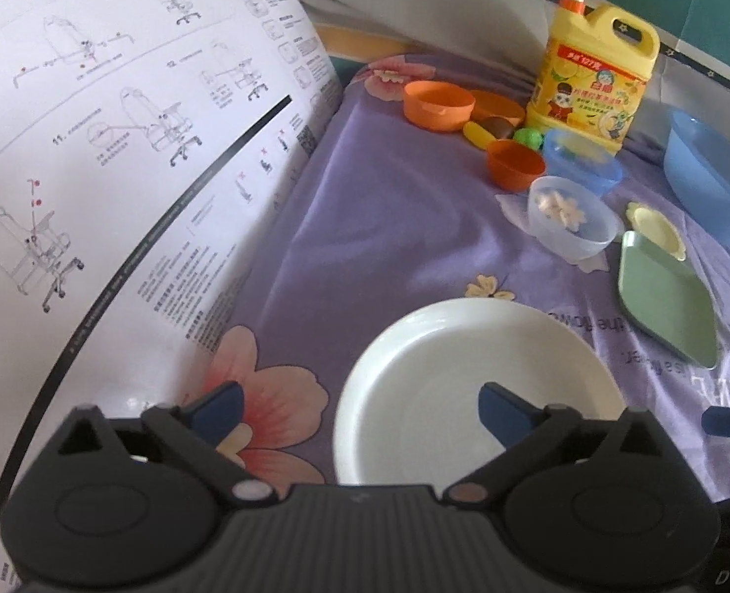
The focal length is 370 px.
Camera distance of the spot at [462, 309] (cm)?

23.8 cm from the camera.

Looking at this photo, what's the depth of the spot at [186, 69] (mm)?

It's about 268 mm away.

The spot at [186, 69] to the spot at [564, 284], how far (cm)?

Roughly 39.4 cm.

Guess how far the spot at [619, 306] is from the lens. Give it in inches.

The camera is 10.5 in from the spot at [619, 306].

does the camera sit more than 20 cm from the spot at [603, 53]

Yes

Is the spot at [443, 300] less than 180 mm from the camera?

No

